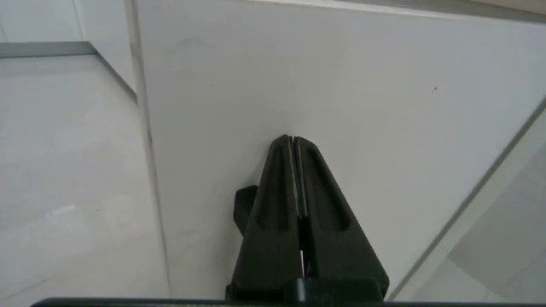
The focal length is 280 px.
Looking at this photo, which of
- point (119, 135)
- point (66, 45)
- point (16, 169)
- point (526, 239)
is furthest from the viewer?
point (66, 45)

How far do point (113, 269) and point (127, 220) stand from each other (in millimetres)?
179

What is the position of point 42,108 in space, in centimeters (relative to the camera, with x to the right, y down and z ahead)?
(-115.6, -22.7, 136.5)

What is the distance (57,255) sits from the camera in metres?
0.772

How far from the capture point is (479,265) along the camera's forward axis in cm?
82.5

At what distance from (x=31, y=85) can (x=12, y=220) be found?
1002 millimetres

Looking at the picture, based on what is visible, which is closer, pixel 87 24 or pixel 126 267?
pixel 126 267

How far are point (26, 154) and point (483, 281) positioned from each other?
5.501 ft

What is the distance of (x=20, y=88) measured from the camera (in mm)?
1450

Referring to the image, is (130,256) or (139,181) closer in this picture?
(130,256)

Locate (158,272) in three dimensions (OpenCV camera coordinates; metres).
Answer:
(-0.325, 0.333, 0.775)

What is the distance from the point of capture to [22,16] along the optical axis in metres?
1.501

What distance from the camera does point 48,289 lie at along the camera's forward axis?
2.275ft

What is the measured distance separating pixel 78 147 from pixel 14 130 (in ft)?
1.029

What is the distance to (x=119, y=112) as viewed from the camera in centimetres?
147.1

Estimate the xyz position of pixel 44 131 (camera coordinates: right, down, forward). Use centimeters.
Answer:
(-102.4, -10.1, 122.3)

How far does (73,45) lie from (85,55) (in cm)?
12.6

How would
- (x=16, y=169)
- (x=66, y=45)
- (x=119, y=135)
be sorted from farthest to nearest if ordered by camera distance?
1. (x=66, y=45)
2. (x=119, y=135)
3. (x=16, y=169)

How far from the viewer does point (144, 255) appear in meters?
0.811

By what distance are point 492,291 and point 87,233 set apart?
4.024ft

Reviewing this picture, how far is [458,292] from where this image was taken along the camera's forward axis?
0.842 meters

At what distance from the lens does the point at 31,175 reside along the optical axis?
3.293 feet
